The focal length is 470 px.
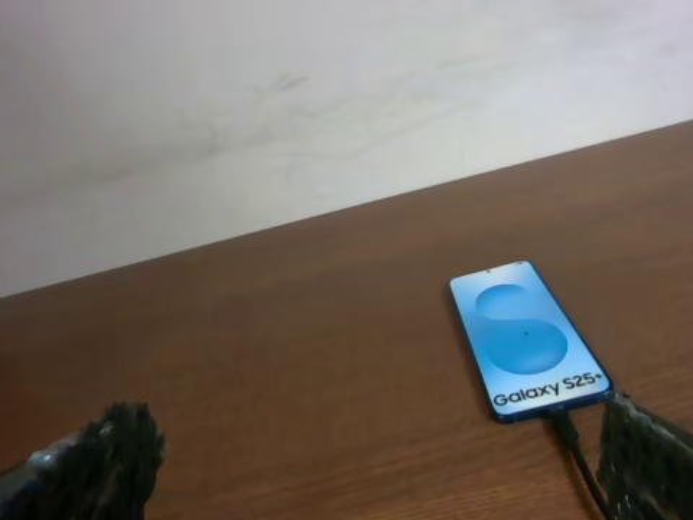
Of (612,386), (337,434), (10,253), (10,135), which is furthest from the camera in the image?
(10,253)

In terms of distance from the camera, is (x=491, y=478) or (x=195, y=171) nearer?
(x=491, y=478)

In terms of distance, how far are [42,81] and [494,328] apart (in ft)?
1.86

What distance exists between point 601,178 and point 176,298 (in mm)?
503

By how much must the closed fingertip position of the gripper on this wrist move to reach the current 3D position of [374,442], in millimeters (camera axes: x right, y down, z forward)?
(12, 84, 206)

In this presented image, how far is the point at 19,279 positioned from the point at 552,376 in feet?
2.32

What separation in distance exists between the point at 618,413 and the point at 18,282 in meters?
0.79

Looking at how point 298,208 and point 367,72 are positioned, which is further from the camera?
point 298,208

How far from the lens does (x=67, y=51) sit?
1.789ft

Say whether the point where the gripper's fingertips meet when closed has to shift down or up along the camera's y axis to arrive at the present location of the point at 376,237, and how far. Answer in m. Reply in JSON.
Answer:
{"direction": "up", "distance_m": 0.059}

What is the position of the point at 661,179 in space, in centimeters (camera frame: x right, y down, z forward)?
(33.6, -8.5, 47.2)

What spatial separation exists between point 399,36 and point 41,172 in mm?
470

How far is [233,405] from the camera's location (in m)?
0.37

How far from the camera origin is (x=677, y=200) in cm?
43.3

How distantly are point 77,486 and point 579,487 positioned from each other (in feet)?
0.81

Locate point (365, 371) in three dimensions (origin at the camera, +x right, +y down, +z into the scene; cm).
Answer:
(1.6, 8.5, 35.7)

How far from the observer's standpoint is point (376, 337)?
1.278ft

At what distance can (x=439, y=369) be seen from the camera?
33.8 centimetres

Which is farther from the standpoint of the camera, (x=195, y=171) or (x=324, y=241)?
(x=195, y=171)

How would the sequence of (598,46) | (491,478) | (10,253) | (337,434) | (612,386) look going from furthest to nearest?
(10,253), (598,46), (337,434), (612,386), (491,478)

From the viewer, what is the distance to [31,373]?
1.633ft

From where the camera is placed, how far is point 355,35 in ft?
1.75

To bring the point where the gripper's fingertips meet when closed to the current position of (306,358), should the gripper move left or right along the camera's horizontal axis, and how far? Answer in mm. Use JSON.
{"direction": "left", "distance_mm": 38}

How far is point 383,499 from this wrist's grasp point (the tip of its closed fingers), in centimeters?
20.0

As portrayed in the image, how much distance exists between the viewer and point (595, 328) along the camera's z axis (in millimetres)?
326

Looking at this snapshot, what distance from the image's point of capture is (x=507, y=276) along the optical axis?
0.39 meters

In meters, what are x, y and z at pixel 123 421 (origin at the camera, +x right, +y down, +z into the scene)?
(-0.040, 0.029, 0.088)
